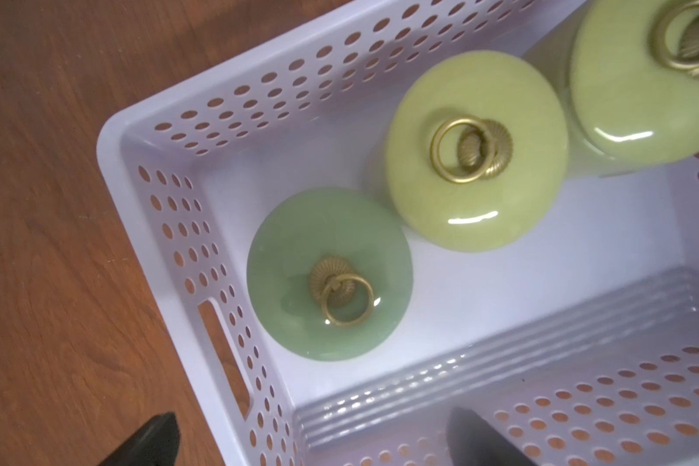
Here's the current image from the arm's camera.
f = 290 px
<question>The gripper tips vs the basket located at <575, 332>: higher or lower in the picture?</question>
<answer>lower</answer>
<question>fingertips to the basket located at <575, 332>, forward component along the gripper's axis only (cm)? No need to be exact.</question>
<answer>~11 centimetres</answer>
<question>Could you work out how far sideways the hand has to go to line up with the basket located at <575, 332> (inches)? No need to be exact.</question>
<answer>right: 8 inches</answer>
